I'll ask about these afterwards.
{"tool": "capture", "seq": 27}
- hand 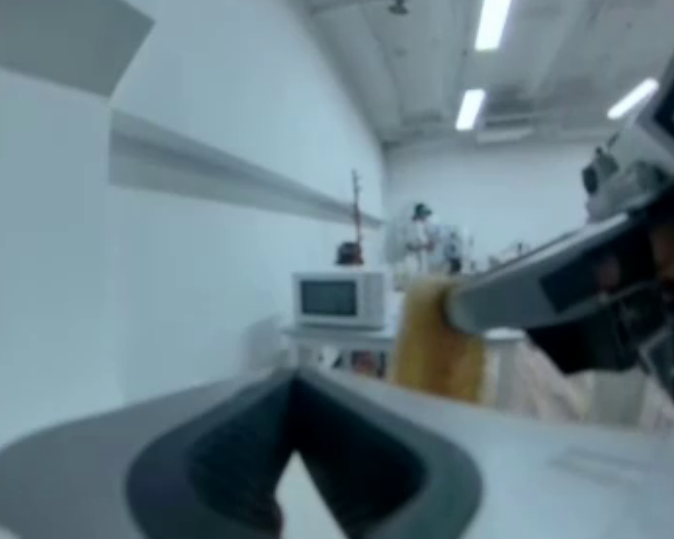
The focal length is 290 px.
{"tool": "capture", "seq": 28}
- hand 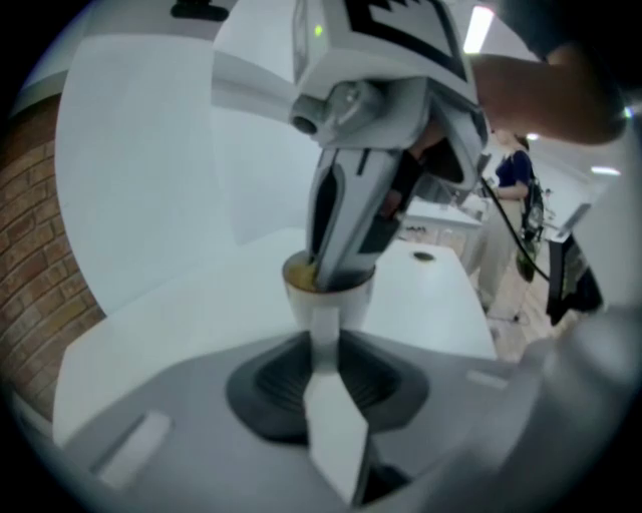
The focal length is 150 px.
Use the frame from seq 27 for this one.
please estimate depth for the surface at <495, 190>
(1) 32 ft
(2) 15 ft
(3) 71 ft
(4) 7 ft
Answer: (2) 15 ft
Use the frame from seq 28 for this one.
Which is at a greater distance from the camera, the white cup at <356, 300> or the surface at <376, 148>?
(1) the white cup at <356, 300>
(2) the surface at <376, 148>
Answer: (1) the white cup at <356, 300>
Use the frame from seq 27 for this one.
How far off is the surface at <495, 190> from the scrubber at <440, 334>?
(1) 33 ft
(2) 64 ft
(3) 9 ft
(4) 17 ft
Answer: (4) 17 ft
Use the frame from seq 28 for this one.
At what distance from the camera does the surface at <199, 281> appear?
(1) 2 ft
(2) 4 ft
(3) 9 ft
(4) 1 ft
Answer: (4) 1 ft
